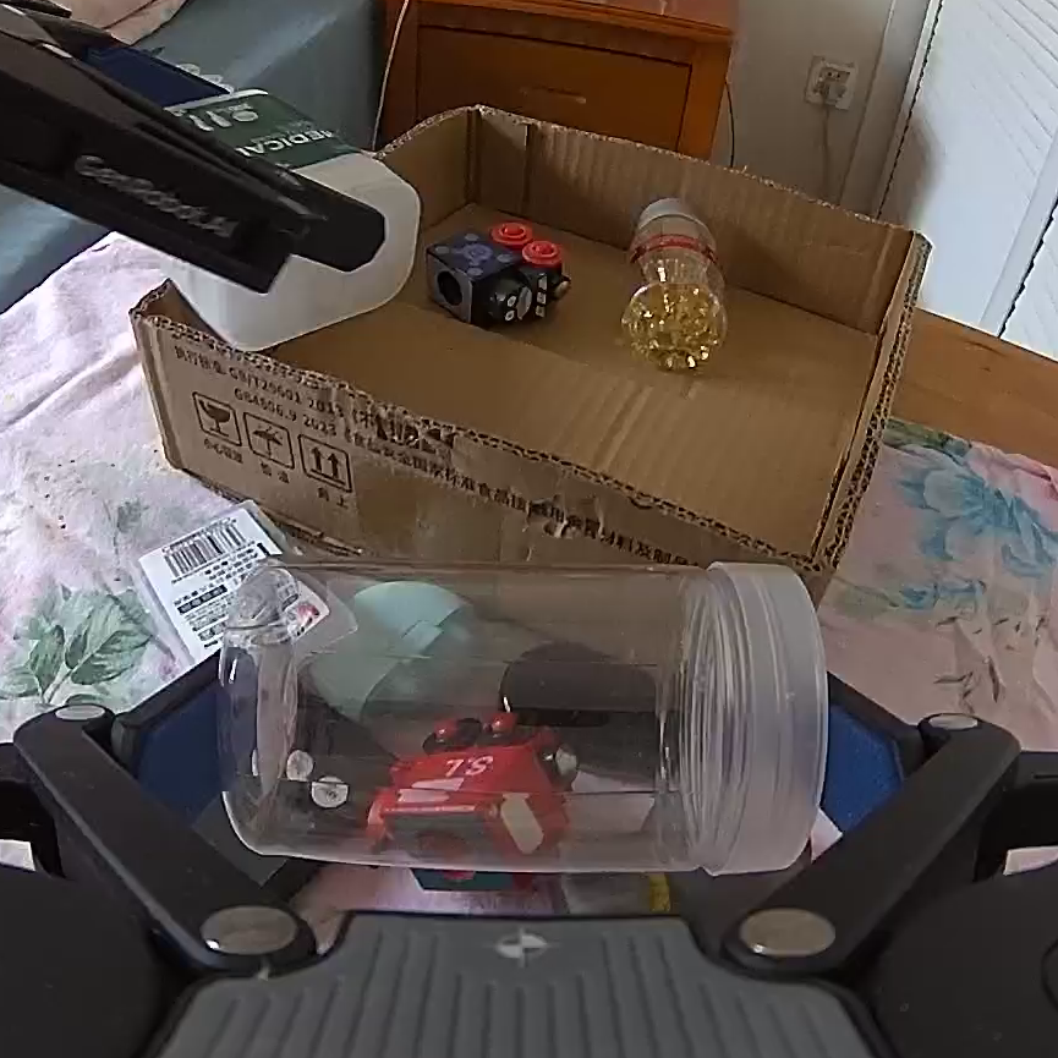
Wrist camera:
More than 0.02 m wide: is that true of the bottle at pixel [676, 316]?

yes

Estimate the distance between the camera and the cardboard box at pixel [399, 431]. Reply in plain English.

0.27 m or so.

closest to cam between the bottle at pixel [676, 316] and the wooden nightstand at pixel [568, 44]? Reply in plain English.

Pretty sure it's the bottle.

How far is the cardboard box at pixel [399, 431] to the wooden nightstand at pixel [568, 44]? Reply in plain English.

Straight line: 0.99 m.

